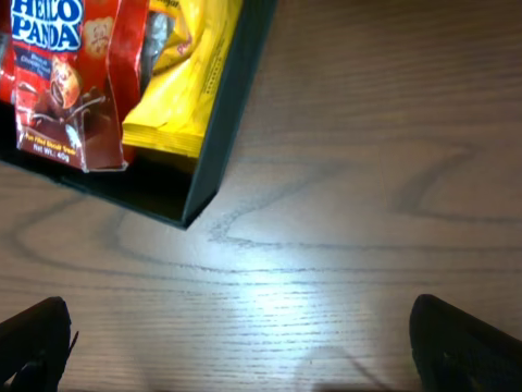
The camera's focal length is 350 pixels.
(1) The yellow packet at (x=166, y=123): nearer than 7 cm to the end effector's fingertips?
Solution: No.
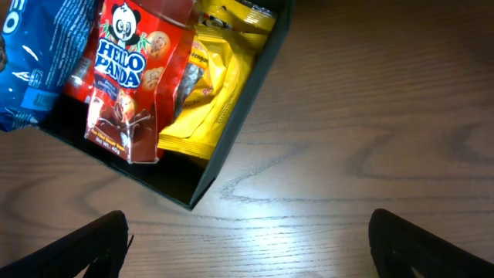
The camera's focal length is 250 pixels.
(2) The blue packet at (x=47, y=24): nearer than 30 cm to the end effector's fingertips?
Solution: Yes.
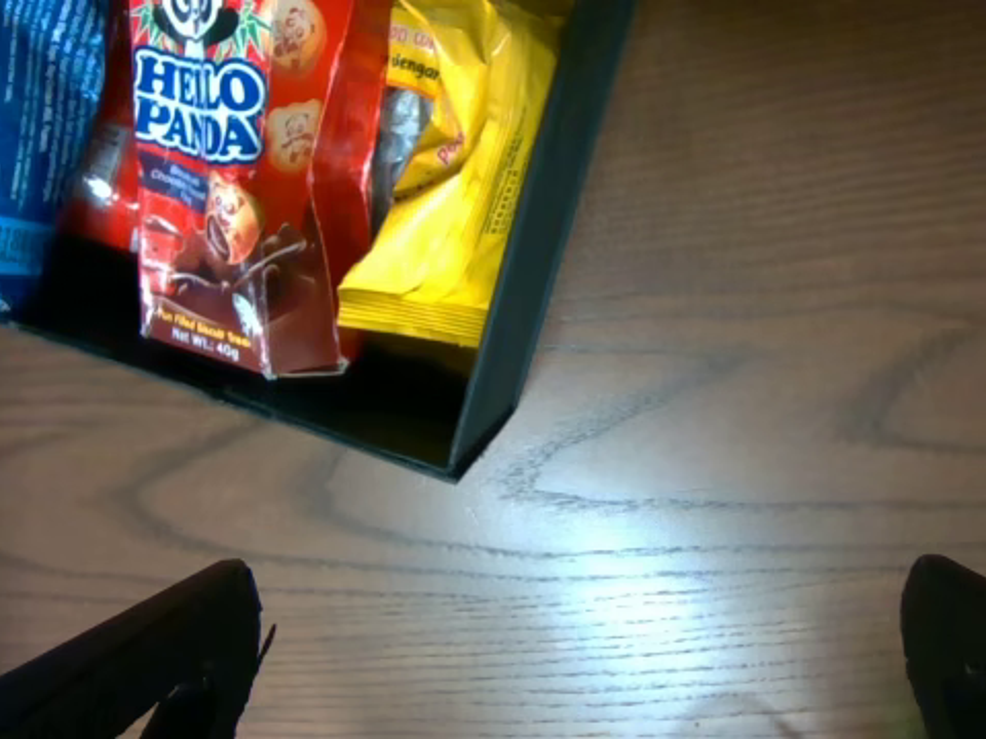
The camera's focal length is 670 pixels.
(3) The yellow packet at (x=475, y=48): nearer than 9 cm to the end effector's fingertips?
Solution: No.
